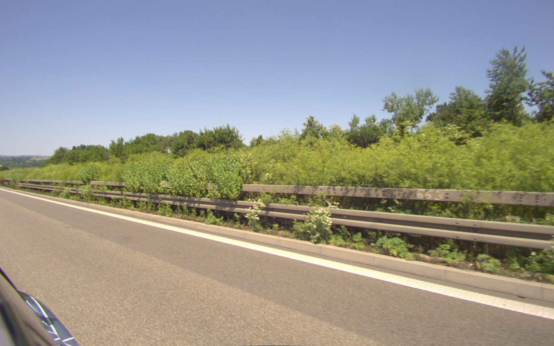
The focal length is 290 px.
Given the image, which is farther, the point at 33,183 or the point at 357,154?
the point at 33,183

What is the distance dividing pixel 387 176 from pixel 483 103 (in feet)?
90.8

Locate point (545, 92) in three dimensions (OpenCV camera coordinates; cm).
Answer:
(2117, -598, 2232)

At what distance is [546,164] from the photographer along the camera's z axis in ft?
12.9

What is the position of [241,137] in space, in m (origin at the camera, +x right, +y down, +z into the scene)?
(-5.70, -6.25, 52.81)

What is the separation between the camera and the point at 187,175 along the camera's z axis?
8933 mm

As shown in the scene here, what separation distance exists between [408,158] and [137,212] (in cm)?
983

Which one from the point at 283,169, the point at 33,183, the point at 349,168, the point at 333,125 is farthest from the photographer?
the point at 333,125

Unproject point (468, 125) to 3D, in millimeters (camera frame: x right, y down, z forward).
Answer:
(18520, -4257, 27274)

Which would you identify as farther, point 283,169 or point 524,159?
point 283,169

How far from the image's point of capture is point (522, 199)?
3.97 m

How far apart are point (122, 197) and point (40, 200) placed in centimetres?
1182

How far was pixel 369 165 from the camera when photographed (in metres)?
5.50

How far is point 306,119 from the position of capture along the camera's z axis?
40.9 metres

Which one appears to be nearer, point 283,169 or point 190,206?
point 283,169

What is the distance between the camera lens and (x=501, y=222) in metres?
4.60

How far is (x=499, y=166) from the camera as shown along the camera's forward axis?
16.0 feet

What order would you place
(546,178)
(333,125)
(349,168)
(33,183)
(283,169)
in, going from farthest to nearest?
1. (333,125)
2. (33,183)
3. (283,169)
4. (349,168)
5. (546,178)

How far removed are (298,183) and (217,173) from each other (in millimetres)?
2712

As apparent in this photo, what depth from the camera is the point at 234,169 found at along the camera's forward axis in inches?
323

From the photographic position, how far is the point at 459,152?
4.65 metres

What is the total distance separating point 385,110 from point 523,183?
30.9 metres

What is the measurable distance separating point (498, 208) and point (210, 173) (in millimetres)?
6808
